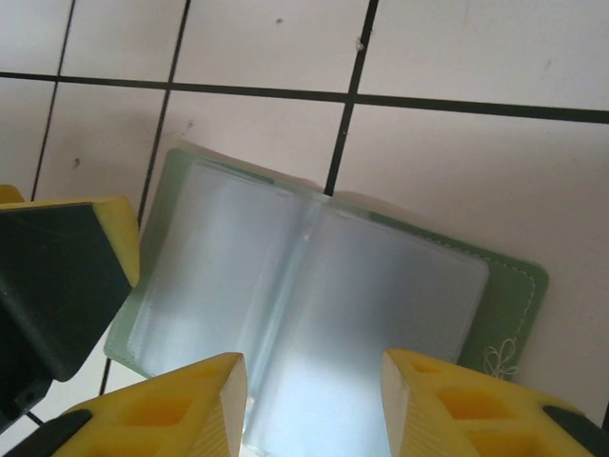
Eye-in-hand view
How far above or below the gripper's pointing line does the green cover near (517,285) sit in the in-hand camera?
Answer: From the hand camera's perspective, the green cover near (517,285) is offset from the gripper centerline by 0.3 inches up.
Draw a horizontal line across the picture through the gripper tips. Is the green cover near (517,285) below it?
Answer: No.
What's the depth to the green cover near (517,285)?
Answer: As far as I can tell, the green cover near (517,285) is 4.5 inches from the camera.
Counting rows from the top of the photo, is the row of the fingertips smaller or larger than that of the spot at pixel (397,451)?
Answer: The row number is smaller for the fingertips.
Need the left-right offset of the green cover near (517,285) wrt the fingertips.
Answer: The lateral shift required before the jaws line up with the green cover near (517,285) is 2.5 inches right.
